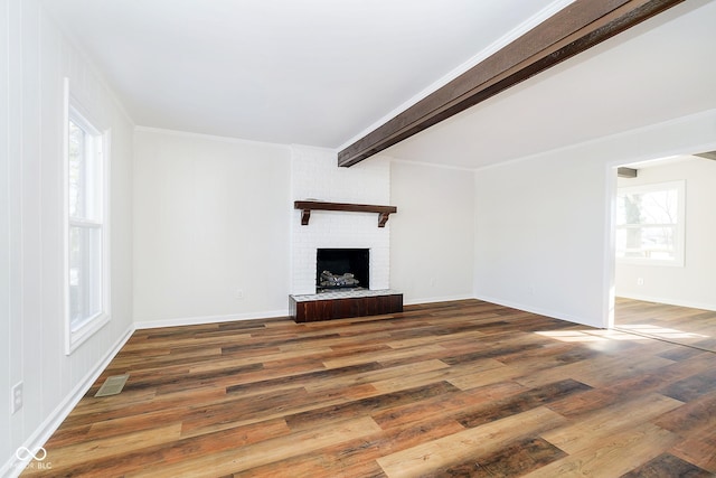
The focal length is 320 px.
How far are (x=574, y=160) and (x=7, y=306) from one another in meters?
5.78

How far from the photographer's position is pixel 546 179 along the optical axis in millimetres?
4898

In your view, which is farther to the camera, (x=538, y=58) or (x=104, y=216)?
(x=104, y=216)

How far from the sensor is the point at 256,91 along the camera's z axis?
2.92 metres

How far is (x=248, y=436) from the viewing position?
1844 millimetres

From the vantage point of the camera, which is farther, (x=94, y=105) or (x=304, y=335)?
(x=304, y=335)

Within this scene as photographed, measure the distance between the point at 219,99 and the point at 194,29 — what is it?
1.07m

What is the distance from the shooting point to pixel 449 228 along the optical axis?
5887 millimetres

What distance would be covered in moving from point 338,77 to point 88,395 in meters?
3.05

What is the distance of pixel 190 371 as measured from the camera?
2729 millimetres

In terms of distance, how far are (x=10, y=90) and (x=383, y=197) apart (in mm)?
4207

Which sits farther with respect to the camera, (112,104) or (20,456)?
(112,104)

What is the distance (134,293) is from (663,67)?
5.64 metres

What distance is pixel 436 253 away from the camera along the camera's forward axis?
577cm

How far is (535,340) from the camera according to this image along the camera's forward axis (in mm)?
3629

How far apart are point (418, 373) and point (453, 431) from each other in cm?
81

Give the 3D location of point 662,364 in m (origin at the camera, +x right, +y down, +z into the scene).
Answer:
(2.86, 1.18, 2.99)

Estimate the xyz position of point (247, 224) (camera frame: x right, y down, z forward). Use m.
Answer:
(-1.54, -0.20, 4.44)

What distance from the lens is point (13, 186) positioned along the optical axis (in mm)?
1524

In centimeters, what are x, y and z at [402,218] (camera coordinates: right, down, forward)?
(76, -35, 548)

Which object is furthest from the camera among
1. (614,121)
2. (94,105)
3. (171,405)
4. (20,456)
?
(614,121)

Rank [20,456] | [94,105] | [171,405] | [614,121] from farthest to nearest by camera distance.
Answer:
[614,121] > [94,105] > [171,405] > [20,456]

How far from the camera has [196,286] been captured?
4.19 m
